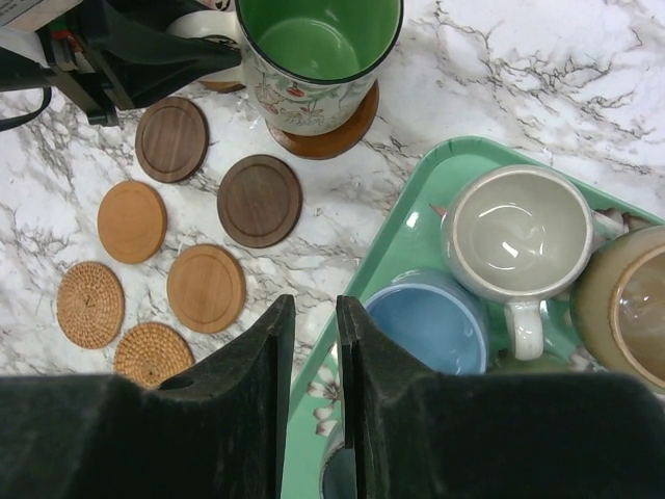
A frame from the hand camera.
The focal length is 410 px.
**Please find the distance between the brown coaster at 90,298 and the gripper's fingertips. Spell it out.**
Forty-one centimetres

